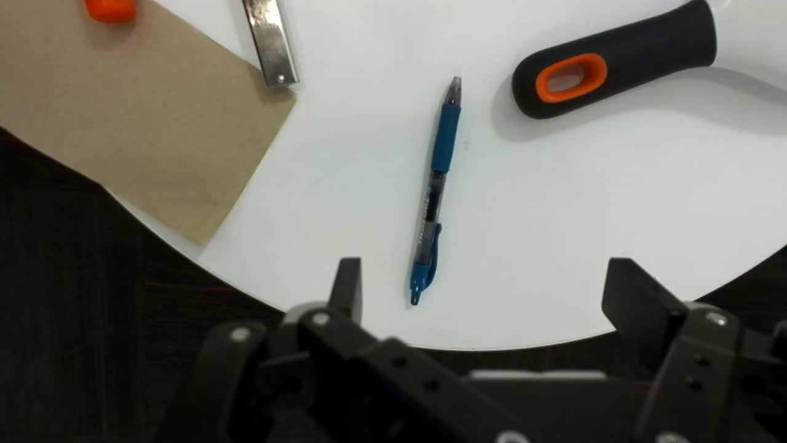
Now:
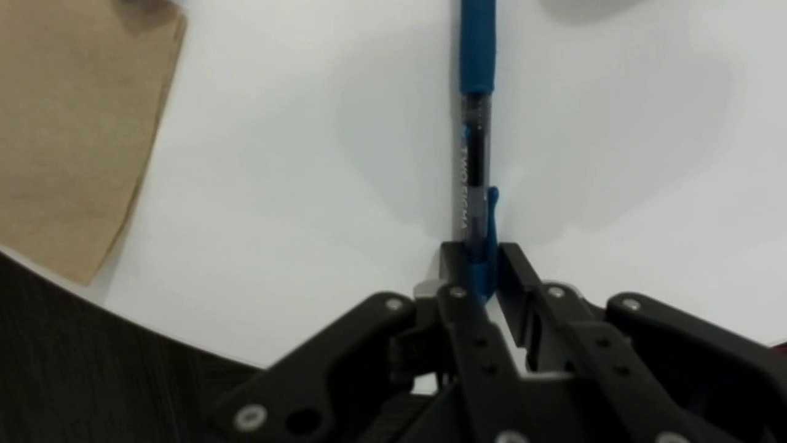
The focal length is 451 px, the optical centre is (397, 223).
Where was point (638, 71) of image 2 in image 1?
[540, 170]
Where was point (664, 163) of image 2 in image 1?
[549, 222]
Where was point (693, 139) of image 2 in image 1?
[565, 211]
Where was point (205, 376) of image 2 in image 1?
[146, 355]
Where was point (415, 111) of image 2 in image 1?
[417, 172]
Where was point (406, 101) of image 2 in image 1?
[413, 165]
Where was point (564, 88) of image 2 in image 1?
[500, 173]
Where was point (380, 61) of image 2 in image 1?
[402, 142]
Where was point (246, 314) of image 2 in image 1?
[291, 278]
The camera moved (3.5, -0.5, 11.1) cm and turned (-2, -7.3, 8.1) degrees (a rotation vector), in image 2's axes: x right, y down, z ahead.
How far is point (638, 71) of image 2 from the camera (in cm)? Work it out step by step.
Match in image 1: (540, 170)
Lens distortion: small
Without the rotation = (540, 170) rotated by (2, 7.3, -8.1) degrees = (596, 126)
Parallax in y = 126 - 71 = 55 px
Pixels from centre = 126 - 223 = -97 px
Depth = (focal length × move down - pixels from centre × move ahead) / parallax = (451 × (-0.5) - (-97) × 11.1) / 55 = (-225.5 - (-1076.7)) / 55 = 851.2 / 55 = 15.5 cm
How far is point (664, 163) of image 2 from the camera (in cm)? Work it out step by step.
Match in image 1: (549, 222)
Lens distortion: small
Without the rotation = (549, 222) rotated by (2, 7.3, -8.1) degrees = (613, 179)
Parallax in x = 613 - 664 = -51 px
Pixels from centre = 613 - 397 = 216 px
Depth = (focal length × move right - pixels from centre × move ahead) / parallax = (451 × 3.5 - 216 × 11.1) / (-51) = (1578.5 - 2397.6) / (-51) = -819.1 / (-51) = 16.1 cm
